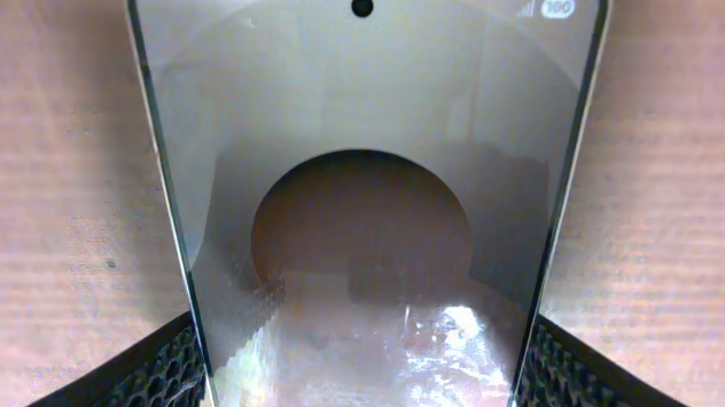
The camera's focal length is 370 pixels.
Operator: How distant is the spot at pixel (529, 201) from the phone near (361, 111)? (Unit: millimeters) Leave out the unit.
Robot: 39
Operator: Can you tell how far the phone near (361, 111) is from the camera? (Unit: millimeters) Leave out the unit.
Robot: 68
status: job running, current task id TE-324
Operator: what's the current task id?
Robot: the current task id is TE-324.
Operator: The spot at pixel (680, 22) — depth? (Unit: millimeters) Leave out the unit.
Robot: 66
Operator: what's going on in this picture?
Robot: a shiny phone with its screen facing up sits over a brownish surface, with black textured gripper fingers on either side of its lower part.
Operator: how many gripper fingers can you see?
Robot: two of them
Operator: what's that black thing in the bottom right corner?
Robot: it's a black gripper finger with a honeycomb-like texture.
